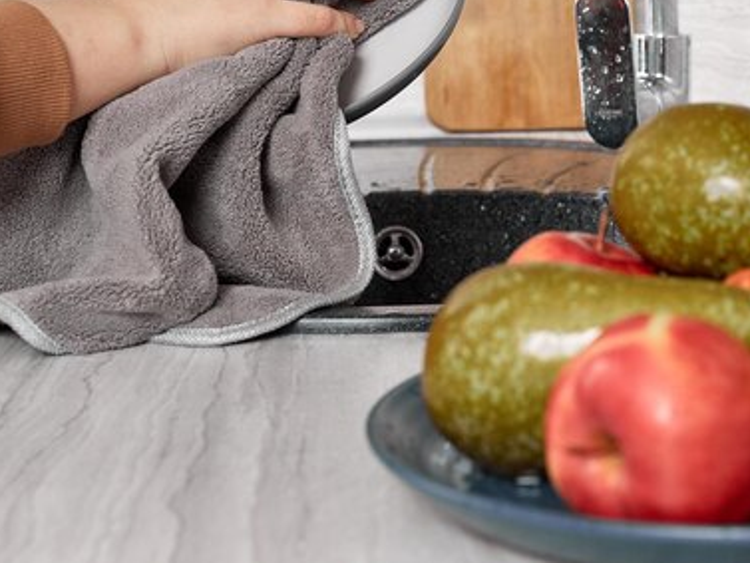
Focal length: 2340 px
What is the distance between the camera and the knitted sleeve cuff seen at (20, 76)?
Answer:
Around 120.9 centimetres.
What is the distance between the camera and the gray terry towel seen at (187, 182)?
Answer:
Around 126.5 centimetres.
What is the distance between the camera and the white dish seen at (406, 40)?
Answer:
Around 135.3 centimetres.
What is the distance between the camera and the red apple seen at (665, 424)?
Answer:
Around 79.6 centimetres.
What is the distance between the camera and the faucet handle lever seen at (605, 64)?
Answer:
Around 142.6 centimetres.
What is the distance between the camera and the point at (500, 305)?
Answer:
Around 86.3 centimetres.
